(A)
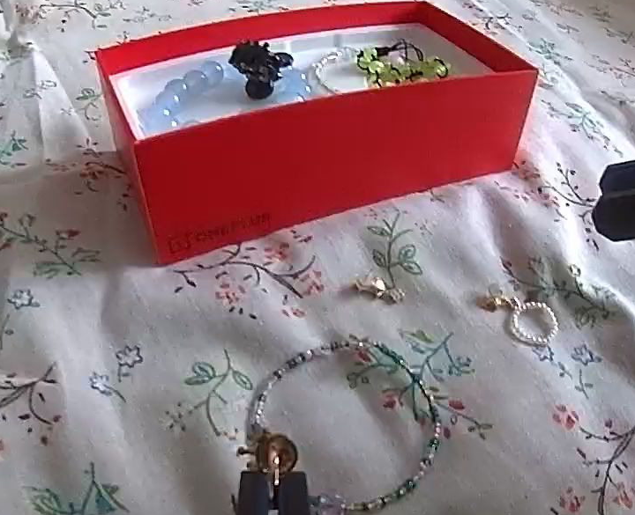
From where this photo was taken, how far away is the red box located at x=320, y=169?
8 inches
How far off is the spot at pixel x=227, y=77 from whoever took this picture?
9 inches
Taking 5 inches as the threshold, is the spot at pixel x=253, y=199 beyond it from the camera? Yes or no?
yes
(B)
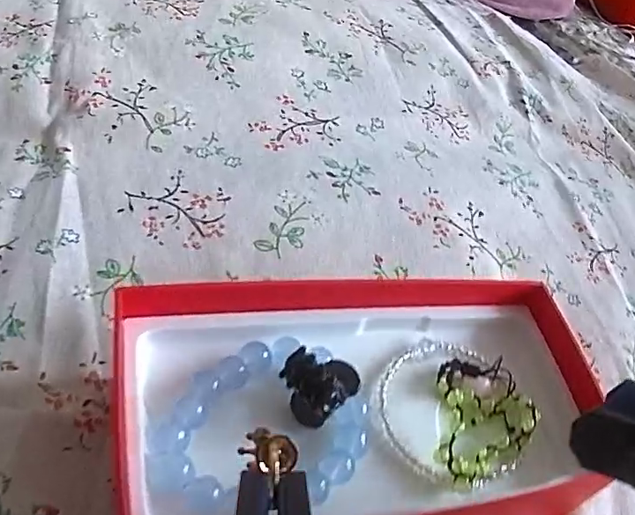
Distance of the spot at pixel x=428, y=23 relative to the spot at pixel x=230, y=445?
17 inches
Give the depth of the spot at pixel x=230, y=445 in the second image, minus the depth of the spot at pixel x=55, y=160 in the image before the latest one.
-3 inches
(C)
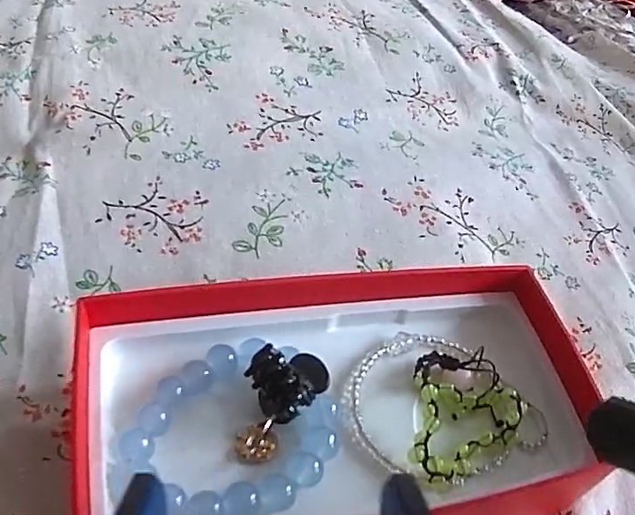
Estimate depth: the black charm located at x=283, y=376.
6 inches
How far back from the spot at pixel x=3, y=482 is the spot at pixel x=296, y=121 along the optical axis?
7 inches
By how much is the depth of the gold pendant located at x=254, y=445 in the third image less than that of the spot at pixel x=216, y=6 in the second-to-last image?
9 inches
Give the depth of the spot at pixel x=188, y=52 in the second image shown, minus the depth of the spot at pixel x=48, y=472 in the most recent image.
7 inches
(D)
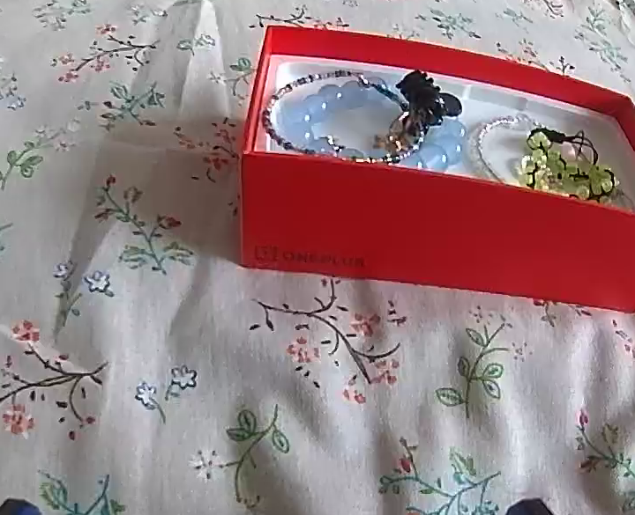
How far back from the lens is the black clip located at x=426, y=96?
8 inches
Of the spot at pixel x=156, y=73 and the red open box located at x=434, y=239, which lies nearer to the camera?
the red open box located at x=434, y=239
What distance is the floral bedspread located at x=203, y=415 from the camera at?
7 inches
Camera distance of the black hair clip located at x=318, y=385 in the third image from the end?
7 inches
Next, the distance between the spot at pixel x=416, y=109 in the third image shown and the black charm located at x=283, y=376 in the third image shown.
10 inches
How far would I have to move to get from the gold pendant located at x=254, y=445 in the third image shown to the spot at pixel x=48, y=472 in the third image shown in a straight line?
3 inches
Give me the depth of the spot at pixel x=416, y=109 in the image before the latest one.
15 inches
